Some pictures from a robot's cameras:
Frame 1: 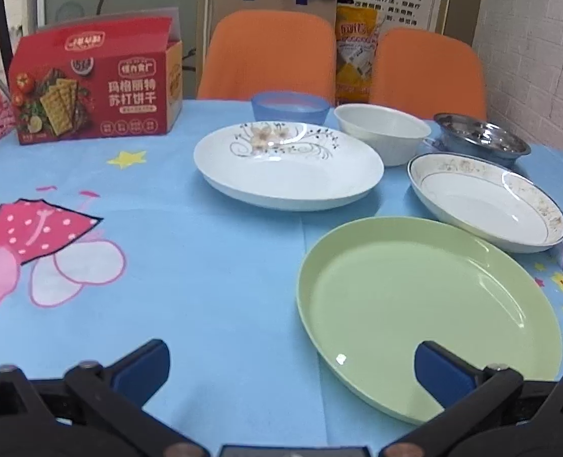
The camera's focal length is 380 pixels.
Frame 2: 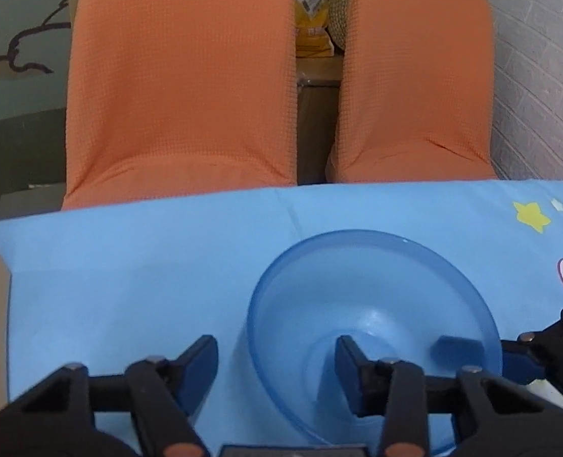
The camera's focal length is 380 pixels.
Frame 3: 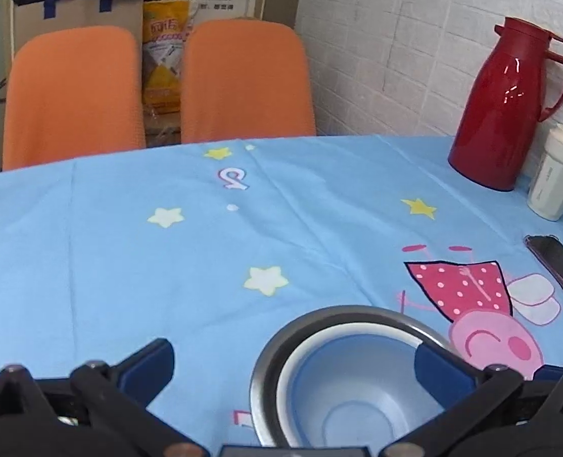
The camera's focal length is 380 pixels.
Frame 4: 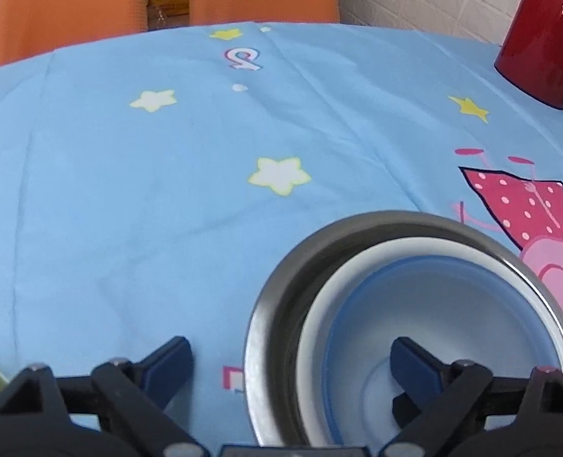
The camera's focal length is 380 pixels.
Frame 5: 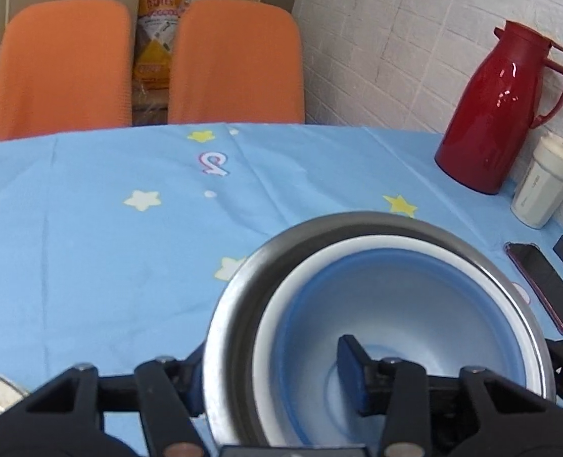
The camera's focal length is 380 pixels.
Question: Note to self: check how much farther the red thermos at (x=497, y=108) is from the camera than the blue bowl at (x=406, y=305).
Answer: Approx. 34.9cm.

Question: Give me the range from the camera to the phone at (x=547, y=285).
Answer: Approx. 38.9cm.

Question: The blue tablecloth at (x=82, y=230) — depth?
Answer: Approx. 31.9cm.

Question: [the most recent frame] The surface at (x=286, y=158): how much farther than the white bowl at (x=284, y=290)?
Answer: Approx. 36.7cm.

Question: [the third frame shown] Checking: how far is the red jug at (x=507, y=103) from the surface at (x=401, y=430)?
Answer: Approx. 51.5cm.

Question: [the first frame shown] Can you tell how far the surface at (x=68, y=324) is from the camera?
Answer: Approx. 19.6cm.

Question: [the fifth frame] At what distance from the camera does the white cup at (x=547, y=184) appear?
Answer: Approx. 46.9cm.

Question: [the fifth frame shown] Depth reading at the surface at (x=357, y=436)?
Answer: Approx. 12.6cm.

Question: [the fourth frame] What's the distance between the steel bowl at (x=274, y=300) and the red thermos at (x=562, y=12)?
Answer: Approx. 54.1cm.

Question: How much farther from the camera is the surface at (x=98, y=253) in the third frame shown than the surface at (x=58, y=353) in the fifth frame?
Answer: 10.2cm.

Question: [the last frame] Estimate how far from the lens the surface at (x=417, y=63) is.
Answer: Approx. 78.0cm.

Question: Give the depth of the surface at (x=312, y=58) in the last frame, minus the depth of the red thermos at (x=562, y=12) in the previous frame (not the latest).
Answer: 85.0cm.

